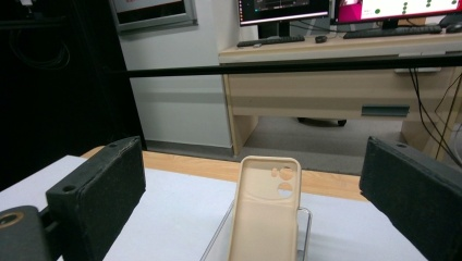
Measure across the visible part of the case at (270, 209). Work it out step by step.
Real span: about 7.9 cm
Edges: (234, 207), (297, 212)
Span in the image = sqrt((297 - 234)^2 + (212 - 207)^2) = 63 px
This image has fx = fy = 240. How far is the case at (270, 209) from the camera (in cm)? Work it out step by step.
Depth = focal length * real span / span in the image = 240 * 7.9 / 63 = 30.1 cm
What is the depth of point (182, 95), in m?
1.657
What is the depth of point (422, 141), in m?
1.379
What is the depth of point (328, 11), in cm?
145.5
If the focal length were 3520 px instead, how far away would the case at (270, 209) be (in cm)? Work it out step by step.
Depth = focal length * real span / span in the image = 3520 * 7.9 / 63 = 441.4 cm
